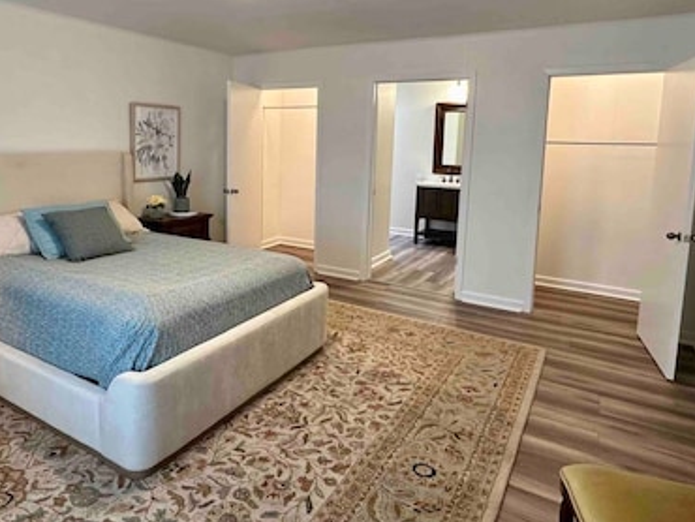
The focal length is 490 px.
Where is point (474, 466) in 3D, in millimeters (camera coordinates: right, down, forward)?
(532, 872, 2356)

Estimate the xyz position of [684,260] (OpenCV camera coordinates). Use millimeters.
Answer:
(1990, -47, 3176)

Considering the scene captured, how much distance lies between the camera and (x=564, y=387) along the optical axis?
3.15 meters

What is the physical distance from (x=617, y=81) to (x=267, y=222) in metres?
4.24

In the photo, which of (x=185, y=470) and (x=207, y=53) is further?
(x=207, y=53)

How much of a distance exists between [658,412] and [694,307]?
4.62 feet

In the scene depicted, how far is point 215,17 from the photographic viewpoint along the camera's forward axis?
3471mm

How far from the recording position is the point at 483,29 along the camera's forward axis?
3881mm

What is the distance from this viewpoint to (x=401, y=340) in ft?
11.9

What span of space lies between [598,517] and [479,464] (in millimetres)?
881

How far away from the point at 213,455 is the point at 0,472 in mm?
880

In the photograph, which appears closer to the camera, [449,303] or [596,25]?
[596,25]

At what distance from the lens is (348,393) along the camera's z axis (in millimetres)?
2879

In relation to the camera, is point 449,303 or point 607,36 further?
point 449,303

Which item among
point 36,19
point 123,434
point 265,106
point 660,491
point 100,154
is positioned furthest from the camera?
point 265,106

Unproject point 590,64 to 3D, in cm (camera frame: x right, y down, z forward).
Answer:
(184, -154, 378)

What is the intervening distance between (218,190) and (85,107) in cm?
188

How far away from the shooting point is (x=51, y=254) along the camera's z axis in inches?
112

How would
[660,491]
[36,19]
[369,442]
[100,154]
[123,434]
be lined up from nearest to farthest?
[660,491]
[123,434]
[369,442]
[36,19]
[100,154]

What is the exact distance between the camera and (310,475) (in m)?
2.20

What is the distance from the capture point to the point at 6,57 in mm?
3040

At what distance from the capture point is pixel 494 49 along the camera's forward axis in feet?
13.2

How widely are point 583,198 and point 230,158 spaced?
11.7 ft
